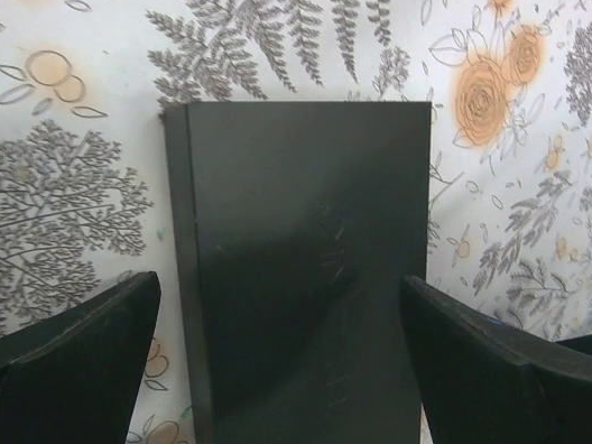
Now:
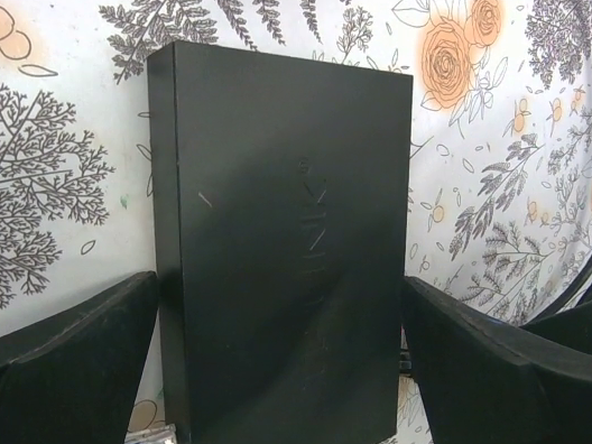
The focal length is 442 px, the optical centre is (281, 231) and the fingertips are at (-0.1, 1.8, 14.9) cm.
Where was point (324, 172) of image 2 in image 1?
[341, 208]
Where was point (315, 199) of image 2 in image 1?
[332, 236]
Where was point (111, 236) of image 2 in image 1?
[146, 266]
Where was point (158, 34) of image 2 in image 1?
[201, 76]
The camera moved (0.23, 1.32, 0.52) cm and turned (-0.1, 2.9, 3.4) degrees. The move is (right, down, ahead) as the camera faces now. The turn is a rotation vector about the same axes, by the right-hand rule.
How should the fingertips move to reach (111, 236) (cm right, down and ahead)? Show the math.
In image 1: (146, 266)
Lens distortion: small
Corrected for the turn = (146, 266) rotated by (0.1, -2.9, -3.4) degrees = (124, 275)
Parallax in y = 275 − 236 = 39 px
Pixels from centre = 275 − 231 = 44 px
Depth = (focal length × move down − pixels from centre × move ahead) ÷ parallax = (442 × 1.32 − 44 × 0.52) ÷ 39 = (583.44 − 22.88) ÷ 39 = 560.56 ÷ 39 = 14.4 cm
Right of the camera = (x − centre x) × depth ÷ focal length = (111 − 281) × 14.4 ÷ 442 = -5.5 cm
Down from the camera = (y − centre y) × depth ÷ focal length = (236 − 231) × 14.4 ÷ 442 = 0.2 cm
From the fingertips = (right, down, depth) − fingertips = (-5.5, 0.2, 14.4) − (-0.1, 1.8, 14.9) = (-5.4, -1.6, -0.5) cm
Would the fingertips close on that exact spot? no
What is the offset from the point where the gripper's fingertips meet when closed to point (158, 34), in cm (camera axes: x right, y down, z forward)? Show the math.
In image 1: (201, 76)
Lens distortion: small
Corrected for the turn = (201, 76) rotated by (0.1, -2.9, -3.4) degrees = (168, 79)
Parallax in y = 79 − 34 = 45 px
Pixels from centre = 79 − 231 = -152 px
Depth = (focal length × move down − pixels from centre × move ahead) ÷ parallax = (442 × 1.32 − (-152) × 0.52) ÷ 45 = (583.44 − (-79.04)) ÷ 45 = 662.48 ÷ 45 = 14.7 cm
Right of the camera = (x − centre x) × depth ÷ focal length = (158 − 281) × 14.7 ÷ 442 = -4.1 cm
Down from the camera = (y − centre y) × depth ÷ focal length = (34 − 231) × 14.7 ÷ 442 = -6.6 cm
From the fingertips = (right, down, depth) − fingertips = (-4.1, -6.6, 14.7) − (-0.1, 1.8, 14.9) = (-4.0, -8.4, -0.2) cm
Would the fingertips close on that exact spot? no
